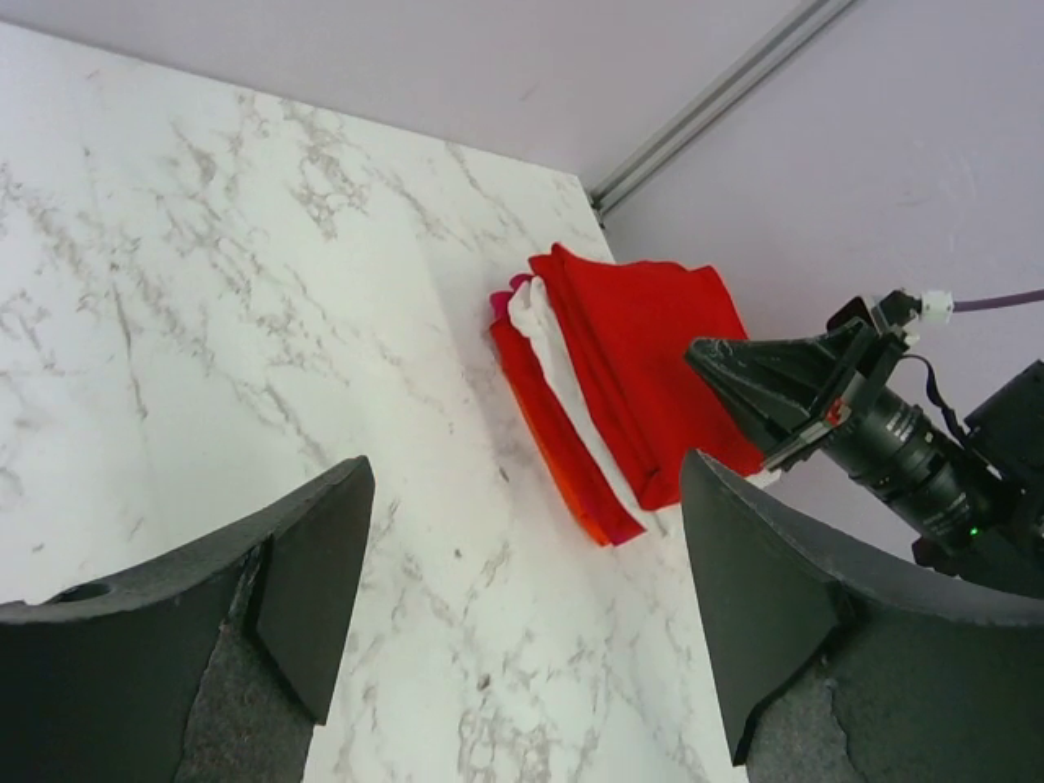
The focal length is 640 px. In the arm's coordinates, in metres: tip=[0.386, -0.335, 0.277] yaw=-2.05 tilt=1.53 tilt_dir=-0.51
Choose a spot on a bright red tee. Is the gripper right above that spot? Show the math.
Bright red tee: at (645, 359)
Going straight down, the gripper lands at: (200, 677)
Gap right in the picture ≈ 0.221 m
Gap up in the picture ≈ 0.239 m
Picture right, in the arm's axes = (cos(yaw), sin(yaw)) = (cos(-2.05), sin(-2.05)) = (-0.461, -0.887)
Picture up, in the arm's axes = (-sin(yaw), cos(yaw)) = (0.887, -0.461)
Move = gap right × picture right + gap up × picture up = 0.221 × (-0.461, -0.887) + 0.239 × (0.887, -0.461) = (0.110, -0.306) m
Goal = tip + move = (0.386, -0.335) + (0.110, -0.306) = (0.496, -0.641) m
Length of the move = √(0.110² + (-0.306)²) = 0.325 m
Lined up (within 0.02 m)? 0.325 ≥ 0.02, so no
